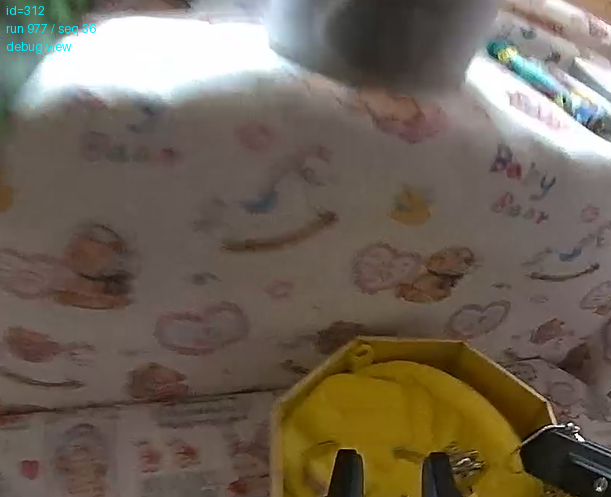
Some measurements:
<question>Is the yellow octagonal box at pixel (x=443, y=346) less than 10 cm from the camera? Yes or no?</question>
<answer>No.</answer>
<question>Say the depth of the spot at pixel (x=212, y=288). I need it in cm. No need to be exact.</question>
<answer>16</answer>
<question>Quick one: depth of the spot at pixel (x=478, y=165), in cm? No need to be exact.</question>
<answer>14</answer>
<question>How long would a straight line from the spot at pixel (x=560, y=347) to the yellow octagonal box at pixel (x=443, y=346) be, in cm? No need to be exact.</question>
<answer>12</answer>
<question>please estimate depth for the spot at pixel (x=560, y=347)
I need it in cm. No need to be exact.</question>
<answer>26</answer>
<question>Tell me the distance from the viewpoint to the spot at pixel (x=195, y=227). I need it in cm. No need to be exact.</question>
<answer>14</answer>
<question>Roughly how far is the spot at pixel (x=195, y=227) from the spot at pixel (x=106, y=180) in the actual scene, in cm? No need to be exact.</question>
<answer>3</answer>
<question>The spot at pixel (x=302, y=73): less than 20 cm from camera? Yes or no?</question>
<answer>Yes.</answer>
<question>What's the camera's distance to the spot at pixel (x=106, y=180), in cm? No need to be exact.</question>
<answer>12</answer>
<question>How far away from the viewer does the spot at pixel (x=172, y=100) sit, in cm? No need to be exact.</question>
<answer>12</answer>
